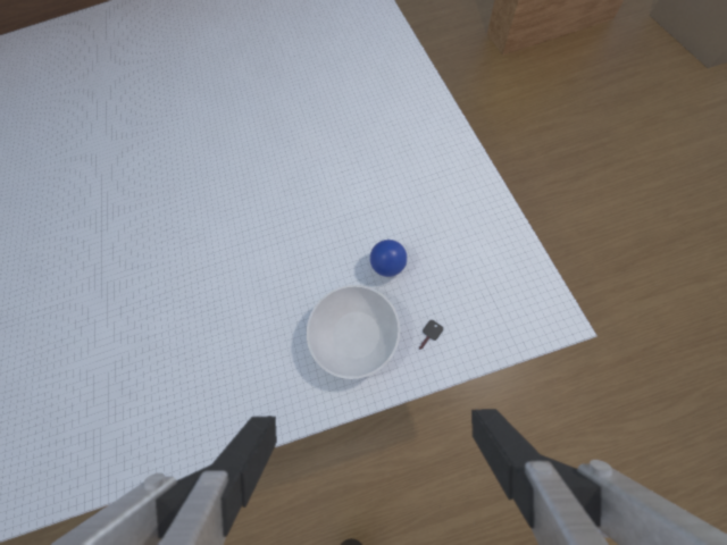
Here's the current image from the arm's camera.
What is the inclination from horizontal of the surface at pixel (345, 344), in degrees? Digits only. 1
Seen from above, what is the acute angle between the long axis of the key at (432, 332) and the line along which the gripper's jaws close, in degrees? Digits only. 50
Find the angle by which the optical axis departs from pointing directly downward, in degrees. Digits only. 23
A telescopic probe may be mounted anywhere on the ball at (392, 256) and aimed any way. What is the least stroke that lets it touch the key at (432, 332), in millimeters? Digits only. 80
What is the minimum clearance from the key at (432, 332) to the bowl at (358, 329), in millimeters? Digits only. 40
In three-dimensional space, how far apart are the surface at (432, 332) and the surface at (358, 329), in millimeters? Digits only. 106
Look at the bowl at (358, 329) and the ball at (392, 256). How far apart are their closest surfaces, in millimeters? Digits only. 29
